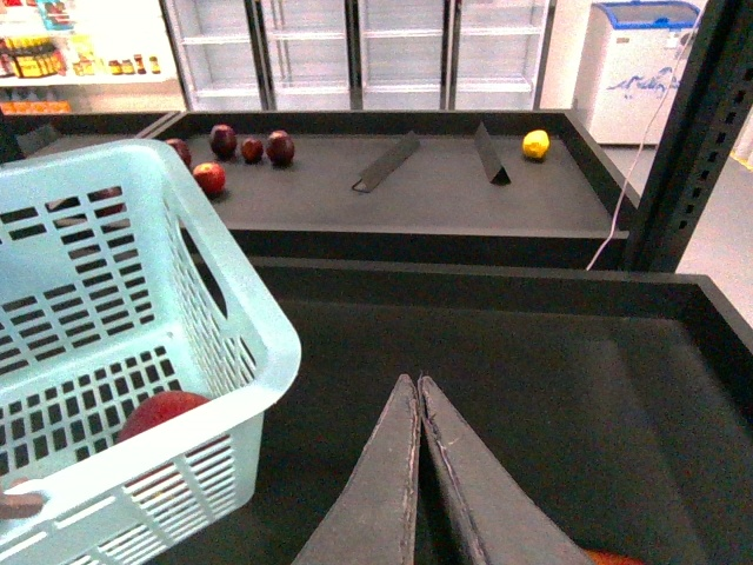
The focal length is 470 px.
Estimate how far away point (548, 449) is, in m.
0.528
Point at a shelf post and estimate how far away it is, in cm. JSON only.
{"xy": [694, 131], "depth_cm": 59.1}
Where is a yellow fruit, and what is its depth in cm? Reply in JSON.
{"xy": [535, 144], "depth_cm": 118.8}
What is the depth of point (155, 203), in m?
0.399
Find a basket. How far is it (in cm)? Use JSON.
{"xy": [142, 236], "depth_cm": 41.4}
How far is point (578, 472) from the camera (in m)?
0.504
